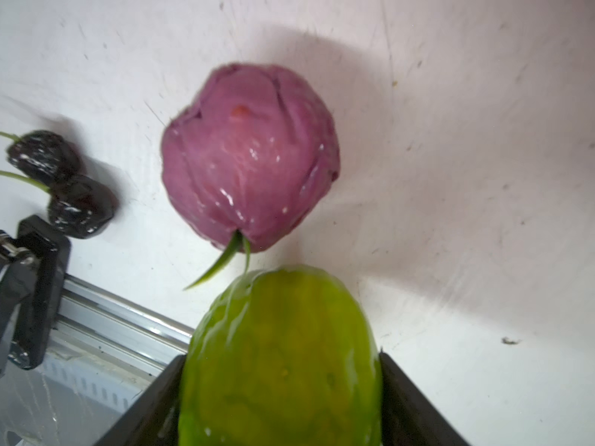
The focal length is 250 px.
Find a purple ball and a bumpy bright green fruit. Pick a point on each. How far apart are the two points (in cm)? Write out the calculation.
Purple ball: at (249, 147), depth ≈ 6.4 cm
Bumpy bright green fruit: at (262, 324), depth ≈ 7.3 cm
Difference in the image plane ≈ 4.5 cm
Depth difference = 7.3 − 6.4 = 0.9 cm
Straight-line distance = √(difference in the image plane² + depth difference²) = √(4.5² + 0.9²) = 4.6 cm
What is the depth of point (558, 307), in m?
0.109
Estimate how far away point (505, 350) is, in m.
0.122
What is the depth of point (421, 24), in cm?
8.5
